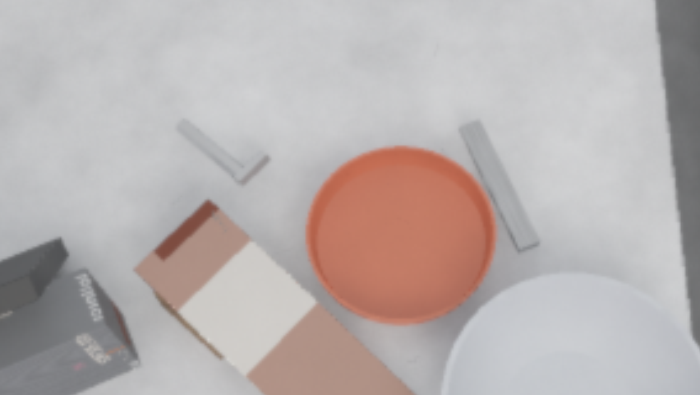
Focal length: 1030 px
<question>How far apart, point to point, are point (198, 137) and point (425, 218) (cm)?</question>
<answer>About 13.4 centimeters.</answer>
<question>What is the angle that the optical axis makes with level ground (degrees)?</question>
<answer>About 65 degrees.</answer>
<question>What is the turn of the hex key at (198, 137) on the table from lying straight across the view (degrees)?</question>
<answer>About 42 degrees.</answer>
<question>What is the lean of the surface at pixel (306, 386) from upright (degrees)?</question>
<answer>About 77 degrees.</answer>
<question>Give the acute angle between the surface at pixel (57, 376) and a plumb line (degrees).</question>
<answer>About 0 degrees.</answer>
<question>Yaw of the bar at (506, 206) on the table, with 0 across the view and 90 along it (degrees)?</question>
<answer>About 69 degrees.</answer>
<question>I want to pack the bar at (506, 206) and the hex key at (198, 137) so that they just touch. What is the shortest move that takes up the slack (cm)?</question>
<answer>About 10.7 centimeters.</answer>
